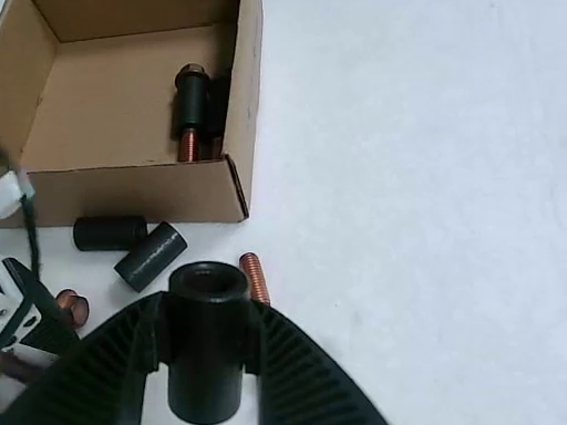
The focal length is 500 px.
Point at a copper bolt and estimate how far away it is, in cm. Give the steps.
Pixel: (75, 306)
Opposite edges: (64, 290), (85, 322)
Size in pixels = √((85 - 64)² + (322 - 290)²) = 38 px
Actual size ≈ 1.9 cm
Distance = focal length × actual size / size in pixels = 500 × 1.9 / 38 = 25.0 cm
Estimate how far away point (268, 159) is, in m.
0.273
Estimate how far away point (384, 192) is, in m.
0.248
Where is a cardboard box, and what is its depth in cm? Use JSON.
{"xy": [88, 48], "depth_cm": 34.6}
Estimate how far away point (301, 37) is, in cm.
31.3
